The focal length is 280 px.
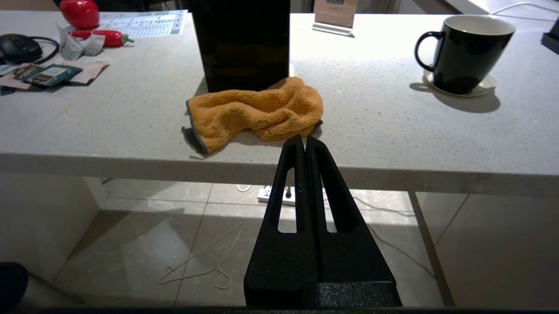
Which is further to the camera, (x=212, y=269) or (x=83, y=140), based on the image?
(x=212, y=269)

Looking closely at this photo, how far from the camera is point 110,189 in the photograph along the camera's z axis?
162.9 centimetres

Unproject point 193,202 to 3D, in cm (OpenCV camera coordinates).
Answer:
(-47.0, 22.6, 153.8)

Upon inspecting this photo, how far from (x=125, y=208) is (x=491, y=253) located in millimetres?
1643

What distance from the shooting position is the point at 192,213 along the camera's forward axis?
148.4cm

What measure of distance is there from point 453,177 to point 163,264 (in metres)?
1.287

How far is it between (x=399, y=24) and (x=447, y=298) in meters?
1.087

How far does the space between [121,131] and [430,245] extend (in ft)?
4.533

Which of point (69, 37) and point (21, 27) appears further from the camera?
point (21, 27)

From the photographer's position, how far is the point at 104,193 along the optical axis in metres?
1.546

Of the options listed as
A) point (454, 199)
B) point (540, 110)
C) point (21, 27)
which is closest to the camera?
point (540, 110)

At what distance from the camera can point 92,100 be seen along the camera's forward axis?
17.64 inches

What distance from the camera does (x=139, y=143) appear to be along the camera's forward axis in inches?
14.29

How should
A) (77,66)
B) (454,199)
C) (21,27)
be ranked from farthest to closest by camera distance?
(454,199) > (21,27) > (77,66)

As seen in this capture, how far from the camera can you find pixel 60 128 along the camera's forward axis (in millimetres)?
394

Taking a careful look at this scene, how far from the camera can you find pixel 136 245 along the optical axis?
4.471ft

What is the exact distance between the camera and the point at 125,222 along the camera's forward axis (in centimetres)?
145.6

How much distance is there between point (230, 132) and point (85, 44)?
1.470 feet

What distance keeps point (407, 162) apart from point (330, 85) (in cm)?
20.6

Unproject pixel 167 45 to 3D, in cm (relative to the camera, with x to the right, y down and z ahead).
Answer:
(-24.7, -25.4, 62.0)

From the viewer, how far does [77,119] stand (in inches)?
16.11

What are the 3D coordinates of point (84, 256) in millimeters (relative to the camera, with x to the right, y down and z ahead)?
(-929, 458, 1335)
